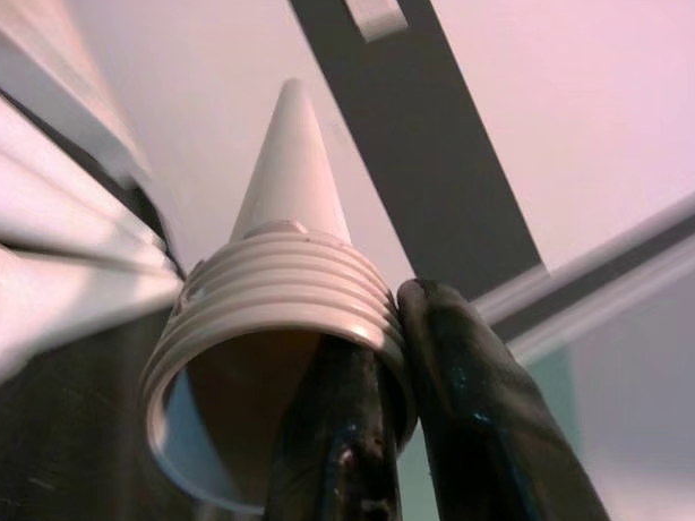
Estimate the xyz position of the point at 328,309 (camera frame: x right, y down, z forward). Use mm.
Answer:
(-3, 8, 71)

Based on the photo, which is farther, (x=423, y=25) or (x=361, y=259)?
(x=423, y=25)

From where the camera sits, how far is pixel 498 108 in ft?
2.527

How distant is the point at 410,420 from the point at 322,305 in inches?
1.11

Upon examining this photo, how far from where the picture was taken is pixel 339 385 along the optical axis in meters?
0.064

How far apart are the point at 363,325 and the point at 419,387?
0.042 ft

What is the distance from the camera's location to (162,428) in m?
0.082

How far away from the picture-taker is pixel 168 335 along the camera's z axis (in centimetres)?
7.4

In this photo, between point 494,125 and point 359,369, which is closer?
point 359,369

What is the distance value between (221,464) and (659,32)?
3.407 feet

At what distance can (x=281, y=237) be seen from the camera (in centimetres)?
8.3

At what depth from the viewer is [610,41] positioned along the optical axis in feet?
2.654

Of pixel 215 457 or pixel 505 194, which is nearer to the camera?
pixel 215 457

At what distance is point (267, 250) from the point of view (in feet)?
0.264

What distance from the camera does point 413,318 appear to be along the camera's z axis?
0.077 metres

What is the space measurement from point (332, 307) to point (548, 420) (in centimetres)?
3.5

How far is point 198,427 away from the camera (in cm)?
8.6

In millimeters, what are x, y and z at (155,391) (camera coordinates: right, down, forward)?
(-32, 22, 76)

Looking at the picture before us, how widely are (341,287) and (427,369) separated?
0.019m

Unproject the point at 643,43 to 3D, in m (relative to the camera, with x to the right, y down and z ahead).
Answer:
(0.537, -0.393, 0.811)
